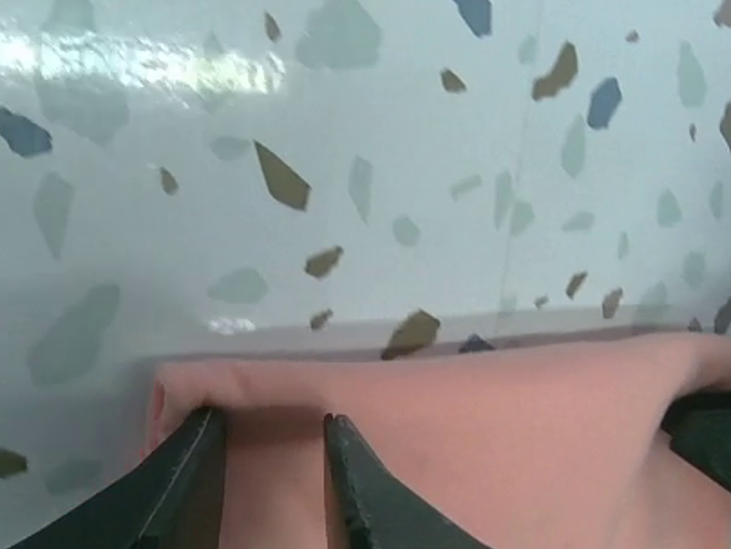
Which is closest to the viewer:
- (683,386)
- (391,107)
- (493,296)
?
(391,107)

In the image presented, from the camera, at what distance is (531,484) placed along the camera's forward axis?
20.3 centimetres

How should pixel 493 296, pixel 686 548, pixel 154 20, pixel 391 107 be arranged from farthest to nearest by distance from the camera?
pixel 686 548 → pixel 493 296 → pixel 391 107 → pixel 154 20

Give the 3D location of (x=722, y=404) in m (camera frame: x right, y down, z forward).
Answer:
(0.117, 0.043, 0.238)

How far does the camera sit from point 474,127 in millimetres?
183

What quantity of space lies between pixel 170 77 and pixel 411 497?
0.090m

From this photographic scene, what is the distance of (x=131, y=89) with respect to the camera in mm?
132

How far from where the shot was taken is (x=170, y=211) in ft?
0.461

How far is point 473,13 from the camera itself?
175 mm

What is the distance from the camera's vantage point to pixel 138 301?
140mm

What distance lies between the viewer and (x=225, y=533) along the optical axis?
0.150m

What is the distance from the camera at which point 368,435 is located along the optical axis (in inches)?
6.53

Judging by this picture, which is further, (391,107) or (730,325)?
(730,325)

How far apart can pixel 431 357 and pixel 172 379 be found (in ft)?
0.233

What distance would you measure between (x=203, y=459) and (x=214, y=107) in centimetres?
7.0

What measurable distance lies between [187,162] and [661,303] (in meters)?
0.176

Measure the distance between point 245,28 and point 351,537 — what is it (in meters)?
0.102

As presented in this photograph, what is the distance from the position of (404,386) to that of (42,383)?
0.082 meters

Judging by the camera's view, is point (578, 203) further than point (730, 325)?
No

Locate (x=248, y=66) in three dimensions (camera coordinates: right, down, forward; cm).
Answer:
(-2.4, -4.2, 14.4)

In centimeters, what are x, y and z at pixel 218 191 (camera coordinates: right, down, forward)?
(-3.1, -1.7, 14.6)

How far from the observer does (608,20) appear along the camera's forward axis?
203mm

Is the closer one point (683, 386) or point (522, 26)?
point (522, 26)
